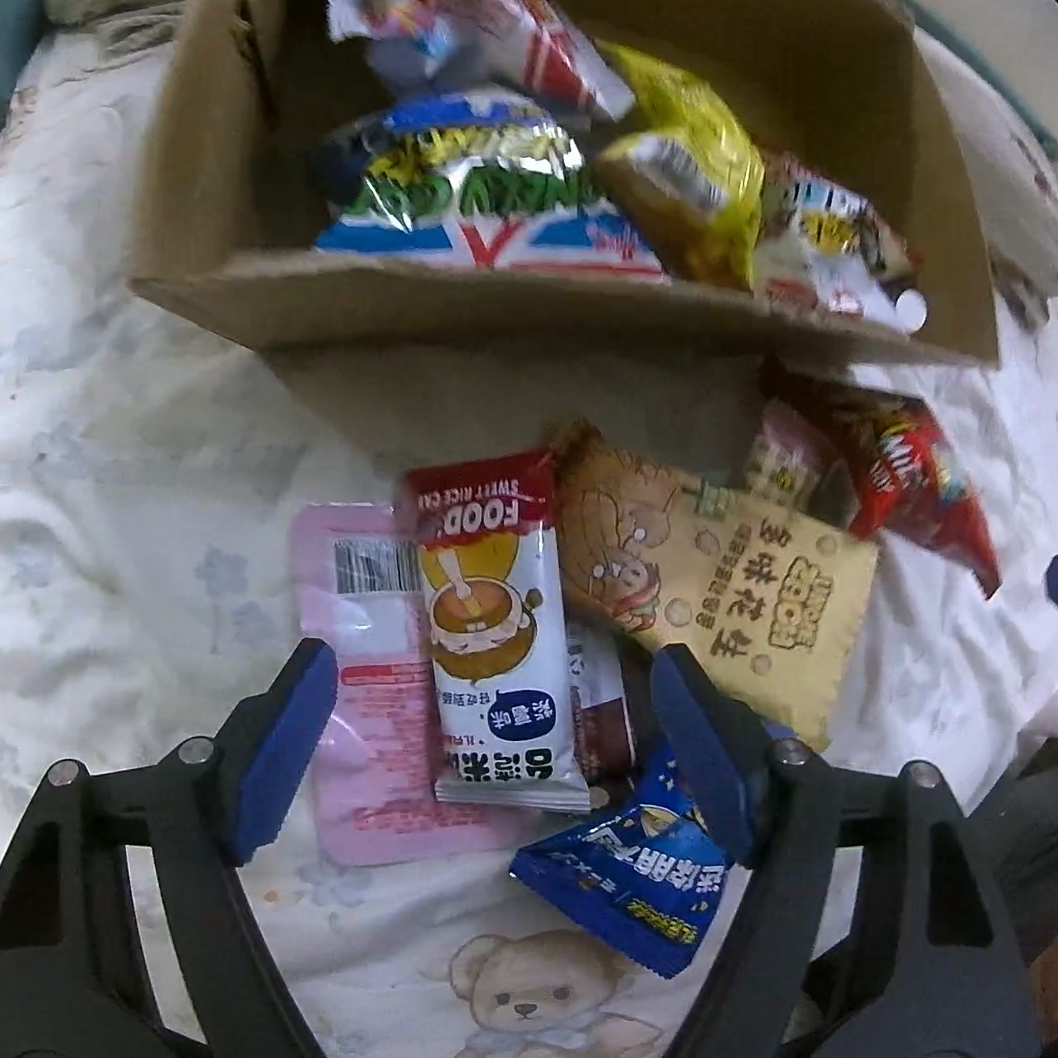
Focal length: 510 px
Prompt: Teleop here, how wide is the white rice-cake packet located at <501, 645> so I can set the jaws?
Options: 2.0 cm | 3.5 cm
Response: 3.5 cm

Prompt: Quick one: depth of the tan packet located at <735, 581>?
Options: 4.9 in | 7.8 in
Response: 4.9 in

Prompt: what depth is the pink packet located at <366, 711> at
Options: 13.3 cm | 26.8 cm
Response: 13.3 cm

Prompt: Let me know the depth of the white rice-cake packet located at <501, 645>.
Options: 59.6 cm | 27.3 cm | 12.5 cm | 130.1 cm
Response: 12.5 cm

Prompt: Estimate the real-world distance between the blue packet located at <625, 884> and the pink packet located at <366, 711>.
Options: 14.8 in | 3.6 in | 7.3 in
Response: 3.6 in

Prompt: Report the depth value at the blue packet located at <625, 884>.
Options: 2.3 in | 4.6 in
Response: 4.6 in

